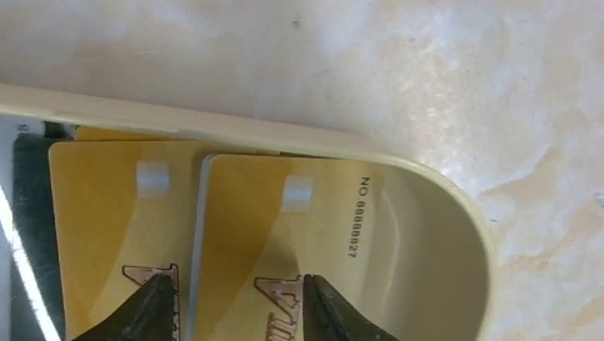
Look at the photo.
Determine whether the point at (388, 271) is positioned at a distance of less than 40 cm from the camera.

yes

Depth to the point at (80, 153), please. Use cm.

about 13 cm

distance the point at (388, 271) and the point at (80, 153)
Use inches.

about 4 in

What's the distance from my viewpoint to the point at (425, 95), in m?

about 0.17 m

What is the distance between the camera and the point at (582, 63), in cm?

about 17 cm

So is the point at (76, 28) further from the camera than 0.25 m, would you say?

no

